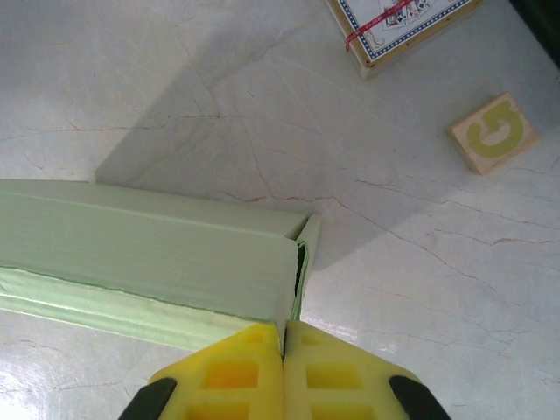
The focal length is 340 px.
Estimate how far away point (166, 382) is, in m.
0.063
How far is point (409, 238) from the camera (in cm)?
19.4
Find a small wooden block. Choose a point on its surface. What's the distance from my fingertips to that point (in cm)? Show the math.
Where the fingertips would meet: at (281, 340), depth ~ 9.3 cm
Small wooden block: at (496, 133), depth ~ 16.6 cm
Ahead = object depth - fingertip depth = 16.6 - 9.3 = 7.3 cm
Right of the fingertips ~ 10.6 cm
Down from the fingertips ~ -7.3 cm
Distance = sqrt(ahead**2 + right**2 + down**2) = sqrt(7.3**2 + 10.6**2 + (-7.3)**2) = 14.8 cm
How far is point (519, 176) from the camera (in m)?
0.179
